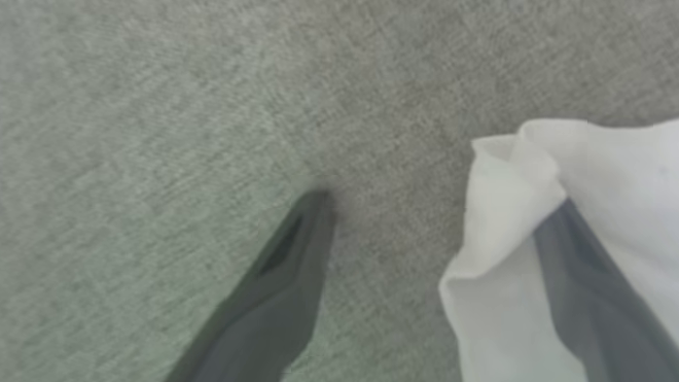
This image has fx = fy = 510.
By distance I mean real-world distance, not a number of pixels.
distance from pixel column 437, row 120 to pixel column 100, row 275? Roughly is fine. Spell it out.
seven centimetres
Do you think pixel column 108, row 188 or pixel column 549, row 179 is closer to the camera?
pixel column 549, row 179
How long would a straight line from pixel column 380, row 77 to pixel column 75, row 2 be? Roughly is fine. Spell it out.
six centimetres
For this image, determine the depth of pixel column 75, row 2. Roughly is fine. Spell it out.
ten centimetres
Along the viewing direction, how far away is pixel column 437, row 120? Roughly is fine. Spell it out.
nine centimetres
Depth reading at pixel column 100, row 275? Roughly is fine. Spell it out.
eleven centimetres
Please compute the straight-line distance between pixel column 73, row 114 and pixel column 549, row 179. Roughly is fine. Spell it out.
nine centimetres
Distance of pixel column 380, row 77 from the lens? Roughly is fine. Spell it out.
nine centimetres
